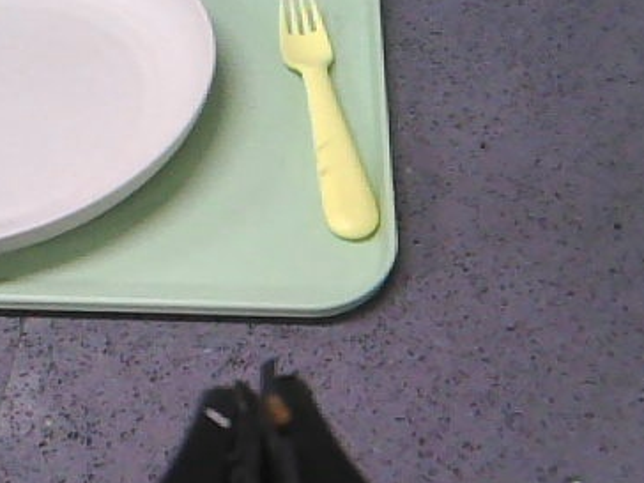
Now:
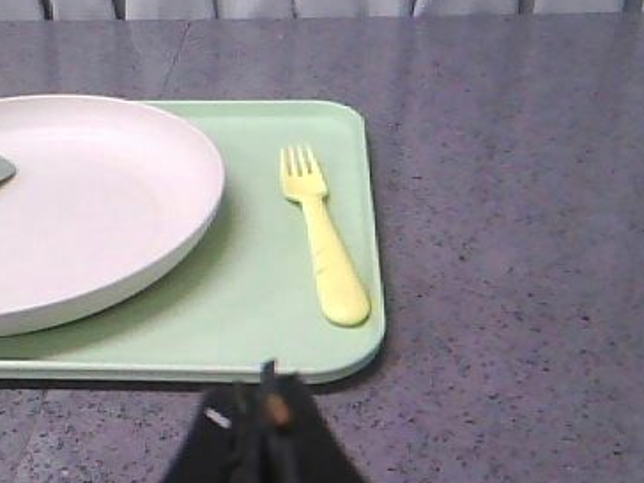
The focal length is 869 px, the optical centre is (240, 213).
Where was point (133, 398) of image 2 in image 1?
[119, 329]
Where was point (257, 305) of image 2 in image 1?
[253, 208]
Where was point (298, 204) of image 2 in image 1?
[299, 74]
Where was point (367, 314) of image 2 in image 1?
[375, 225]
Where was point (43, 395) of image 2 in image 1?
[21, 324]
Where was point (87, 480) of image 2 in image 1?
[72, 431]
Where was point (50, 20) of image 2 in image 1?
out of view
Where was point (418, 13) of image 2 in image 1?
out of view
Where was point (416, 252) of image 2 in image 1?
[432, 135]
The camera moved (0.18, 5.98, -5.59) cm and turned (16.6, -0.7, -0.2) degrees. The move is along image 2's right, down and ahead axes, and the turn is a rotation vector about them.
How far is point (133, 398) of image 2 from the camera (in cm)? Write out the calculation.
Same point in image 1: (119, 329)
Lens distortion: small
With the camera's turn undone = (119, 329) rotated by (-16.6, 0.7, 0.2) degrees = (119, 603)
Shift in y = 603 − 398 = 205 px
Pixels from centre = 603 − 213 = 390 px
Depth = (focal length × move down − pixels from centre × move ahead) ÷ shift = (869 × 5.98 − 390 × (-5.59)) ÷ 205 = (5196.62 − (-2180.1)) ÷ 205 = 7376.72 ÷ 205 = 36.0 cm
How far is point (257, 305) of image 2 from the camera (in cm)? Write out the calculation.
Same point in image 1: (253, 208)
Lens distortion: small
With the camera's turn undone = (253, 208) rotated by (-16.6, 0.7, 0.2) degrees = (264, 467)
Shift in y = 467 − 305 = 162 px
Pixels from centre = 467 − 213 = 254 px
Depth = (focal length × move down − pixels from centre × move ahead) ÷ shift = (869 × 5.98 − 254 × (-5.59)) ÷ 162 = (5196.62 − (-1419.86)) ÷ 162 = 6616.48 ÷ 162 = 40.8 cm
